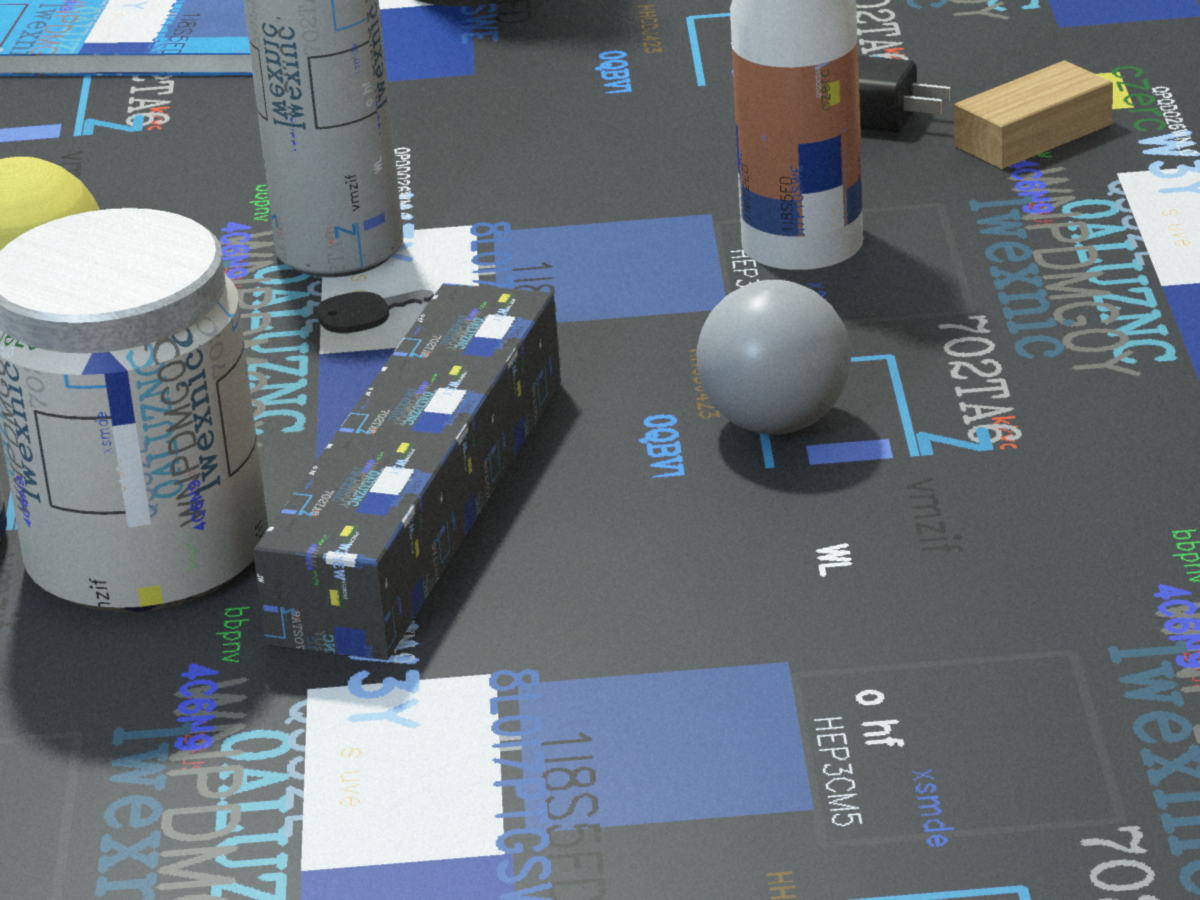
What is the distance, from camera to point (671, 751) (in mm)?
1148

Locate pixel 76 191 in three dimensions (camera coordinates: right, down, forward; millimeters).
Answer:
(-207, -102, 1404)

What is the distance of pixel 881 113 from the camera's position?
1.520 meters

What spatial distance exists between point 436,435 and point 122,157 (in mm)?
361

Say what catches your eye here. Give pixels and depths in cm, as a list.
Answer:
- ball (773,357): 127.9 cm
- key (363,309): 141.3 cm

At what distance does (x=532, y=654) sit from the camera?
1201 mm

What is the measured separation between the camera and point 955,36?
1607 mm

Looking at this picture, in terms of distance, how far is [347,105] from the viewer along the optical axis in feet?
4.607

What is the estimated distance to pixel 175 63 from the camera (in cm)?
162.4

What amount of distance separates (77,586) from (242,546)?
0.193 ft

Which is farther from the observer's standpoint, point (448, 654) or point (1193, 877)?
point (448, 654)

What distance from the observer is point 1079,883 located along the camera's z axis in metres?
1.076

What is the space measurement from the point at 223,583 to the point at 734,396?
197 mm

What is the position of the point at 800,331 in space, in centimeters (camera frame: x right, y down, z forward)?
(7.2, -4.3, 128.2)

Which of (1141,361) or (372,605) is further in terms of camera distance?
(1141,361)

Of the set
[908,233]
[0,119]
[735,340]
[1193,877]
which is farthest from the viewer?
[0,119]

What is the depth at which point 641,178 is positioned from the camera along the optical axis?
150.4 cm

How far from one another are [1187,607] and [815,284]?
0.883ft
